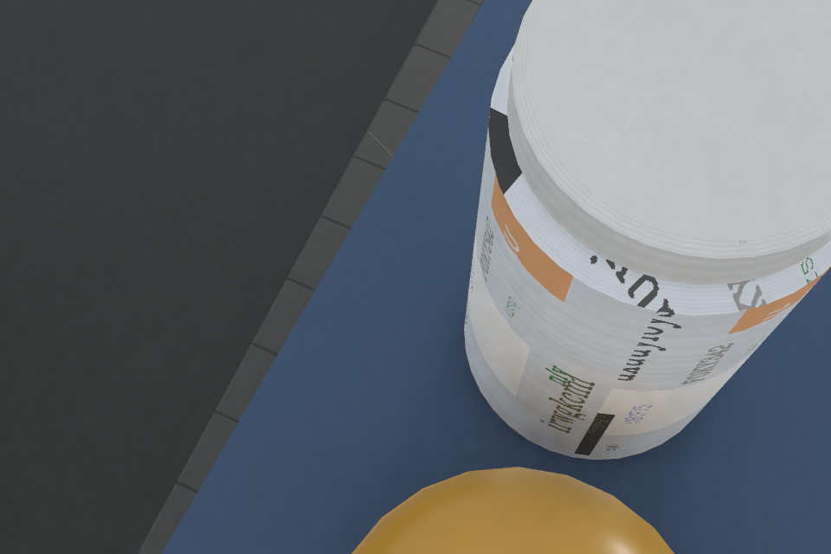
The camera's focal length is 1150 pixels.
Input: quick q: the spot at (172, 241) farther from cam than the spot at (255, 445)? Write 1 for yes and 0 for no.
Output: 1
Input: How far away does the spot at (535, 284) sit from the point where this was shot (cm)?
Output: 20.7
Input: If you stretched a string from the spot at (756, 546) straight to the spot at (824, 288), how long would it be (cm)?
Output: 7.4
